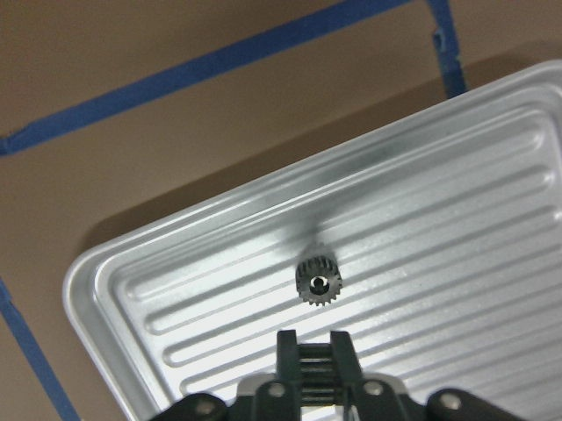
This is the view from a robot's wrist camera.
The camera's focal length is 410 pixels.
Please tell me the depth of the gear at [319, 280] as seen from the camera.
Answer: about 7.5 inches
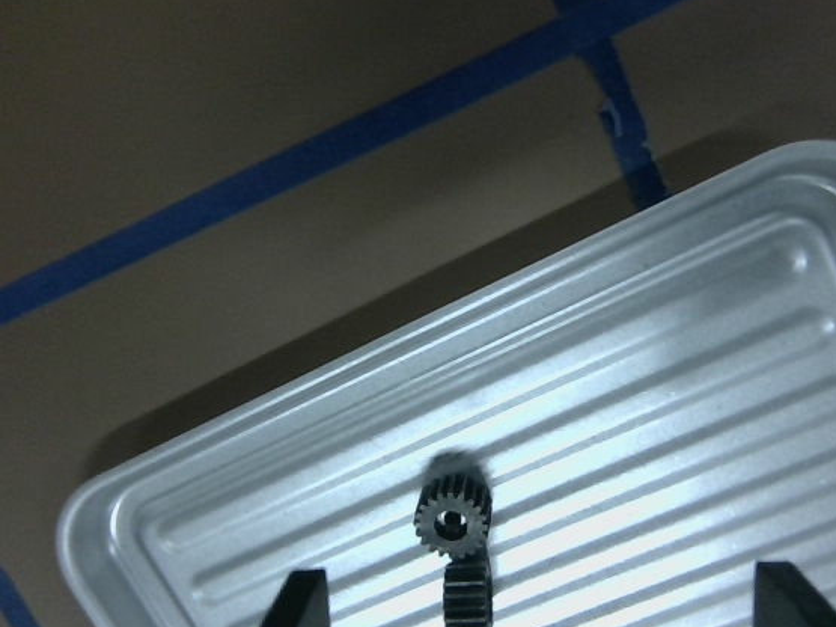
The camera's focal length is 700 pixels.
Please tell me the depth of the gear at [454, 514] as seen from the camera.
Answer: about 7.8 inches
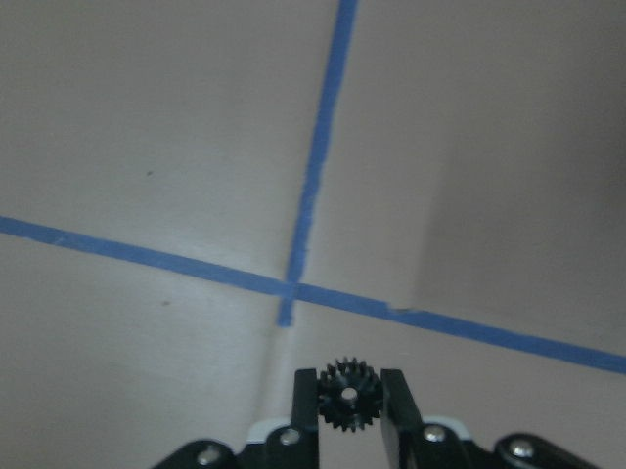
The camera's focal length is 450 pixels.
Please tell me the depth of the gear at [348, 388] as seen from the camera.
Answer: about 5.6 inches
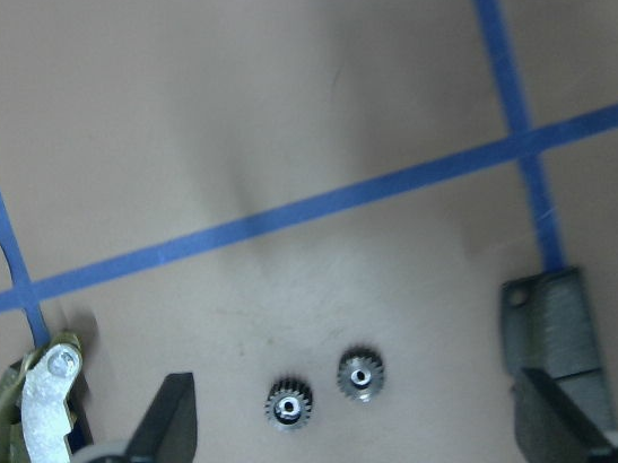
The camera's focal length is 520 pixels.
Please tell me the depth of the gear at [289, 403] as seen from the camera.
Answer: about 10.0 inches
